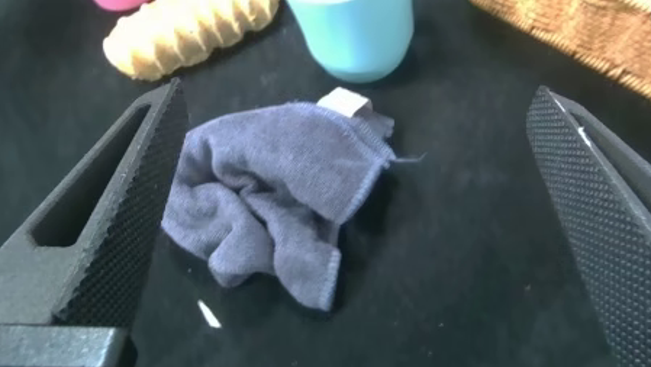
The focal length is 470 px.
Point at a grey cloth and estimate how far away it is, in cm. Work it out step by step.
Pixel: (282, 167)
Edge pixels: (254, 271), (302, 104)
Apparent size = sqrt((302 - 254)**2 + (271 - 104)**2) = 174 px
Real size ~ 9.7 cm
Distance from the camera = focal length * real size / apparent size = 470 * 9.7 / 174 = 26.2 cm
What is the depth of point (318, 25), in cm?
27.6
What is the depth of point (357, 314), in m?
0.259
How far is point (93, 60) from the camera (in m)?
0.408
